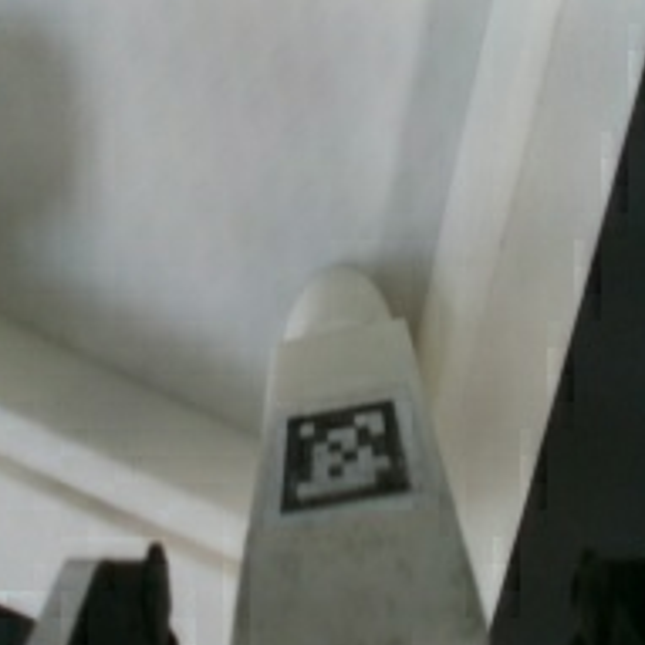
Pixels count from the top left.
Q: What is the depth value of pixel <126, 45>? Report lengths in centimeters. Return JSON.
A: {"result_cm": 13.5}
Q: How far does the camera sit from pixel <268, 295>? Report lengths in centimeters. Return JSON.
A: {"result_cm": 14.6}
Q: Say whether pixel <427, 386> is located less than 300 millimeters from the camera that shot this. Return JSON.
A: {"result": true}
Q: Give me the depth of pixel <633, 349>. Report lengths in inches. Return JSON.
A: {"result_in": 6.0}
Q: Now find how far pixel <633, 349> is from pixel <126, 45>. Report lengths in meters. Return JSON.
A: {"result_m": 0.146}
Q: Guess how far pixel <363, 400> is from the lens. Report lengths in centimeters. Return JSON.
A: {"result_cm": 9.6}
